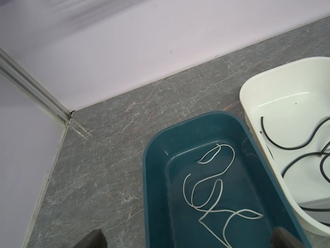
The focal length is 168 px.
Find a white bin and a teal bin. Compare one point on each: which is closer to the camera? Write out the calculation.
White bin: at (252, 82), depth ~ 29.4 cm
Teal bin: at (157, 203), depth ~ 25.2 cm
Comparison: 25.2 < 29.4
Answer: teal bin
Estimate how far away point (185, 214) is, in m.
0.264
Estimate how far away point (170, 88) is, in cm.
45.5
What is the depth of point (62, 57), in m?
0.448
